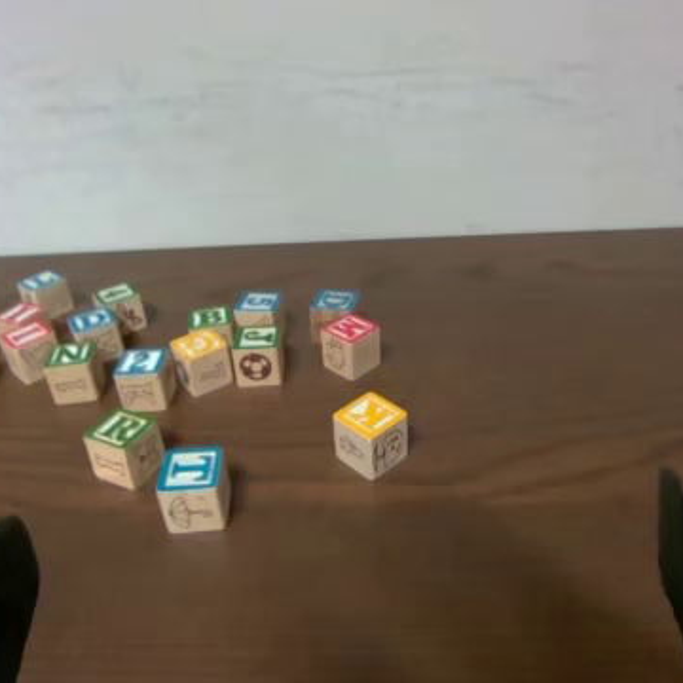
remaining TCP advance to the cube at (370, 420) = 21.3 cm
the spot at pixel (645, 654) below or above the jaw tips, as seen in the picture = below
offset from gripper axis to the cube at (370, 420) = 1.9 cm right and 10.7 cm down
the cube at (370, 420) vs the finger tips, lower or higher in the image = higher
